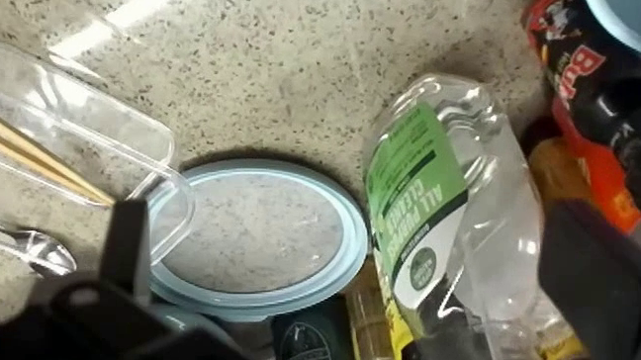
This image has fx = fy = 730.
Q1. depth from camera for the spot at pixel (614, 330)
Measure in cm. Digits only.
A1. 14.3

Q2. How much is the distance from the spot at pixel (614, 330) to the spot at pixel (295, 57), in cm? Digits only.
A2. 34.1

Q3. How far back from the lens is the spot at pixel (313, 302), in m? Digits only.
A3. 0.634

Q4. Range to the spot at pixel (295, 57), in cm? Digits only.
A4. 46.0

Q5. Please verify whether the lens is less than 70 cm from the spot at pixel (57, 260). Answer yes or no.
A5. Yes

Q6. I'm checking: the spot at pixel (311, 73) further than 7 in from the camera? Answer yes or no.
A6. Yes

